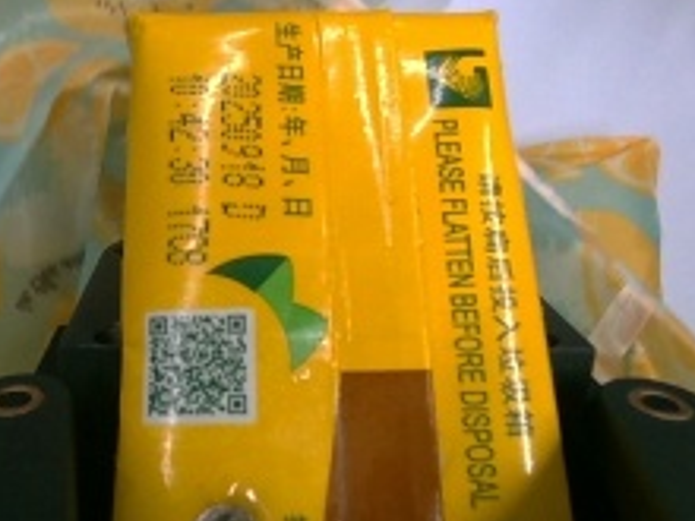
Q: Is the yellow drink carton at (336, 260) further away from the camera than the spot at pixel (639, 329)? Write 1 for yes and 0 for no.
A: 0
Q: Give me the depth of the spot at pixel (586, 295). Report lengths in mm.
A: ~163 mm
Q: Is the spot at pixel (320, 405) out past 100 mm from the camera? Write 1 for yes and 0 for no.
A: 0
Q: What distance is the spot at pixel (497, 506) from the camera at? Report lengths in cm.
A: ~6.8 cm
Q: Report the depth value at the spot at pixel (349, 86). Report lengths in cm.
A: ~8.0 cm
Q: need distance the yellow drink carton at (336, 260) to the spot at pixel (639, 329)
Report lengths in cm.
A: ~10.8 cm
